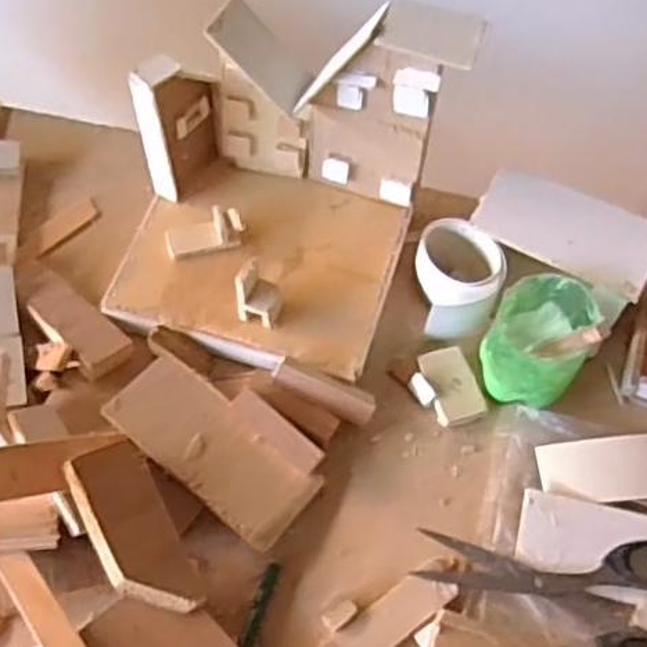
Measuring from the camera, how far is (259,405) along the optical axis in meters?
0.49

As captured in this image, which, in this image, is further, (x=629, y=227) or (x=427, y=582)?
(x=629, y=227)

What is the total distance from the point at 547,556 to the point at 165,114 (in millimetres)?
349

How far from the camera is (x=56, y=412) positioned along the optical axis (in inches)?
19.10

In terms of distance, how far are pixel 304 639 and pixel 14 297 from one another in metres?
0.28

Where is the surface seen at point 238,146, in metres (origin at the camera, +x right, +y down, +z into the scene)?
(-0.059, -0.123, 0.566)

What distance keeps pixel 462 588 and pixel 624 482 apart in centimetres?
11.9

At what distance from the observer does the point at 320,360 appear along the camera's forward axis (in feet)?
1.68

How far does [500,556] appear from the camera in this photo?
47.4 cm

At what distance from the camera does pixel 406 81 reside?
471 mm

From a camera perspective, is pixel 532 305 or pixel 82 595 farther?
pixel 532 305

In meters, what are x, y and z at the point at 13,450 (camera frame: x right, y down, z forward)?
(-0.171, 0.070, 0.443)

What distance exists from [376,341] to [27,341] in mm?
228

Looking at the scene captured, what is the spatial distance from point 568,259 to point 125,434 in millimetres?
288

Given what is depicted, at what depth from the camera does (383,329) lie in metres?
0.55

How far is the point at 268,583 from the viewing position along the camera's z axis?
0.46 metres

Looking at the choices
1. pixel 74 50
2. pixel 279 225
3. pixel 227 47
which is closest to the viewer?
pixel 227 47

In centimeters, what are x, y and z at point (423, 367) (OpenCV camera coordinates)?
(6.4, 2.9, 53.4)

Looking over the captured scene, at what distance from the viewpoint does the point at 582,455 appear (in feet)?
1.66

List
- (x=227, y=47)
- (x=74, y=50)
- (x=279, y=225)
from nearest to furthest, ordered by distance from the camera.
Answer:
(x=227, y=47), (x=279, y=225), (x=74, y=50)

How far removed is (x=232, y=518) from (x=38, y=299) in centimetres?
19.5

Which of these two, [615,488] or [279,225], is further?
[279,225]

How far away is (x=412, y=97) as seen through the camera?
479 mm
